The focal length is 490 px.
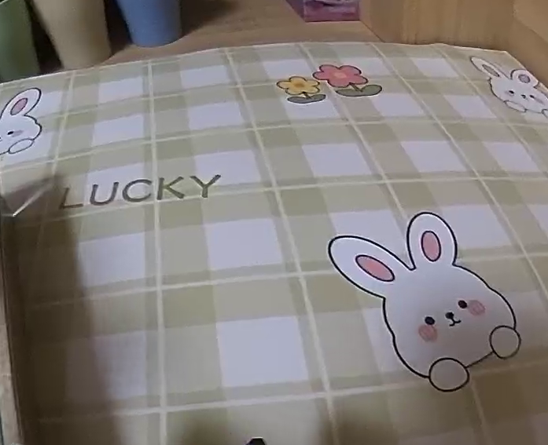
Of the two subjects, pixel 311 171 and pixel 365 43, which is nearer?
pixel 311 171

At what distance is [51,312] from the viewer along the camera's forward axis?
8.16 inches

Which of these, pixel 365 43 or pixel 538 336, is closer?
pixel 538 336

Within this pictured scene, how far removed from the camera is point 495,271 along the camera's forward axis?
234mm

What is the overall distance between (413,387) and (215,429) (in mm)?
84

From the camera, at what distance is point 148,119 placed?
0.33m

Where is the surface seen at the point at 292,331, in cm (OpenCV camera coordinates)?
(0.8, 4.6, 20.5)

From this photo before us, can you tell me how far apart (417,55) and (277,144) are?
204mm

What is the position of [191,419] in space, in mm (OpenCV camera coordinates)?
(-30, 75, 173)

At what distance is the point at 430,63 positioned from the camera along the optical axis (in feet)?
1.32

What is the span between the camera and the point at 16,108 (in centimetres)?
35.2

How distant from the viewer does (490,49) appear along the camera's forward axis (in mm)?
451

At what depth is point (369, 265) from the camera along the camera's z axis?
233 millimetres

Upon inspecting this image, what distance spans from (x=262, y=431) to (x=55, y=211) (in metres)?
0.17

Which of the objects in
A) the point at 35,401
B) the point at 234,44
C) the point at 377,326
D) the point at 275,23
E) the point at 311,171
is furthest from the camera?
the point at 275,23

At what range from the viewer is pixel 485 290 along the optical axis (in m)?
0.23

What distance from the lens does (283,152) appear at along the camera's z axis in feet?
0.97

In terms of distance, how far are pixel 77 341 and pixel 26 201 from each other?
116 millimetres

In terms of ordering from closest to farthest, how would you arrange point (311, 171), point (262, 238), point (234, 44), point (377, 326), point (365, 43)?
point (377, 326) < point (262, 238) < point (311, 171) < point (365, 43) < point (234, 44)

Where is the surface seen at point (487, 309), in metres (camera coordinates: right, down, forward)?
(0.105, 0.035, 0.218)

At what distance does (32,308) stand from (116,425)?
7.9 cm

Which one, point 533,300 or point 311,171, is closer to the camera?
point 533,300
